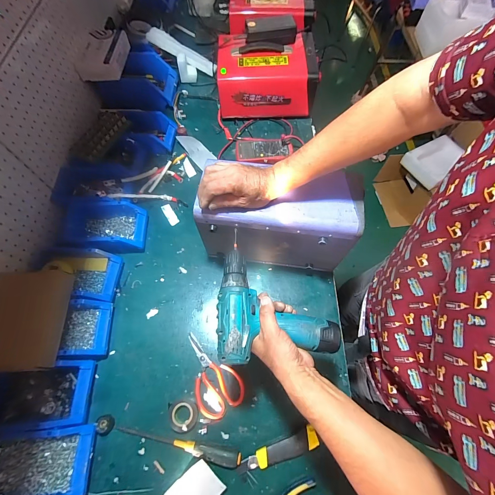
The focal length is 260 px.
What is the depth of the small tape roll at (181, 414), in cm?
53.8
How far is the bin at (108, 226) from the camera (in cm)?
68.5
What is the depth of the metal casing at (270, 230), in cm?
57.9
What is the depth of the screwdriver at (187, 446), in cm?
51.3
